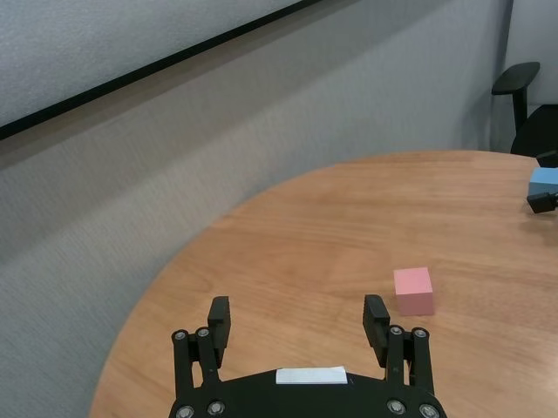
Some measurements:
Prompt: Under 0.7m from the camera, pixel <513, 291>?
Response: Yes

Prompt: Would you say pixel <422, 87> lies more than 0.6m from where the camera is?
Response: Yes

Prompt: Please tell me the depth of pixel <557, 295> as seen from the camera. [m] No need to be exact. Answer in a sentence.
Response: I'd say 0.28m.

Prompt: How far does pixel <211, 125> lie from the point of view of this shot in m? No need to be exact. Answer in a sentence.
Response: The camera is 0.52m from pixel <211, 125>.

